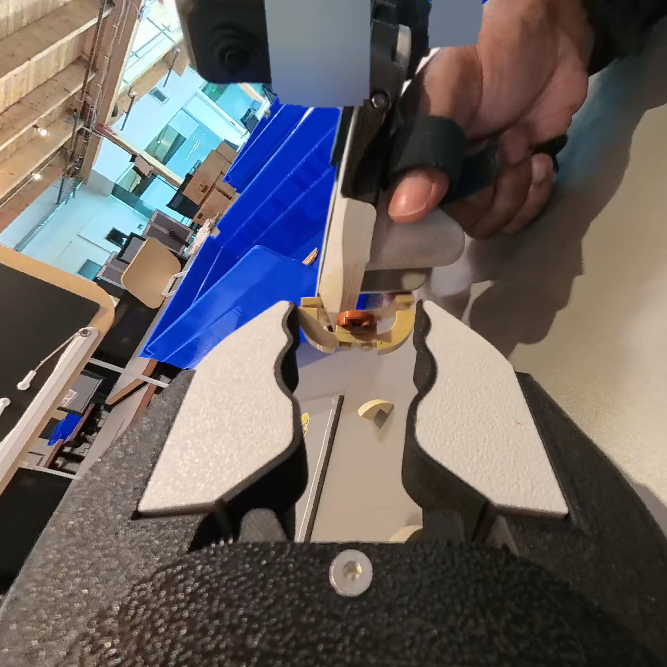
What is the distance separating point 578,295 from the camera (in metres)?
0.153

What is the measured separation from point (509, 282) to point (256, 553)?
0.604 feet

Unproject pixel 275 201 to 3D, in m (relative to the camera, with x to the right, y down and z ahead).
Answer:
(-0.071, -0.166, 0.445)

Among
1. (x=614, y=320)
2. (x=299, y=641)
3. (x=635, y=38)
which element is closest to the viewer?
(x=299, y=641)

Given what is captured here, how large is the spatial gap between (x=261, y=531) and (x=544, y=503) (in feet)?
0.160

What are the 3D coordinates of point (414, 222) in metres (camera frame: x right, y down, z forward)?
(0.035, -0.048, 0.147)

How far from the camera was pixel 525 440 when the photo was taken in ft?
0.231

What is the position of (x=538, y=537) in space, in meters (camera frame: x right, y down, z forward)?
(0.034, 0.033, 0.055)

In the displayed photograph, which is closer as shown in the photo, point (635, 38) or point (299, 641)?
point (299, 641)

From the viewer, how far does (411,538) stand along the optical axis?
15.1cm

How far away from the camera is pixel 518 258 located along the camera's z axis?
7.49 inches

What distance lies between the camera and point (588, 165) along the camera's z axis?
0.184 metres

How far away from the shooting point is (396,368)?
224 millimetres

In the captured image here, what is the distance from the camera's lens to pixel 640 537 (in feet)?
0.176

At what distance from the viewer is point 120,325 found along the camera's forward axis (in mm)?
2335

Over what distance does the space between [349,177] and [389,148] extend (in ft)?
0.080

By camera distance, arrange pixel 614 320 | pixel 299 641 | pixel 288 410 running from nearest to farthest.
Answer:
pixel 299 641
pixel 288 410
pixel 614 320

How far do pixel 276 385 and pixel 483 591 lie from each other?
5.8 cm

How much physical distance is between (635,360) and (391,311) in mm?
93

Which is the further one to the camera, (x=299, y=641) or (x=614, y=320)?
(x=614, y=320)

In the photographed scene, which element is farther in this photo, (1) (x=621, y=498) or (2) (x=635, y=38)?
(2) (x=635, y=38)

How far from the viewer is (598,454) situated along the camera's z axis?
67mm
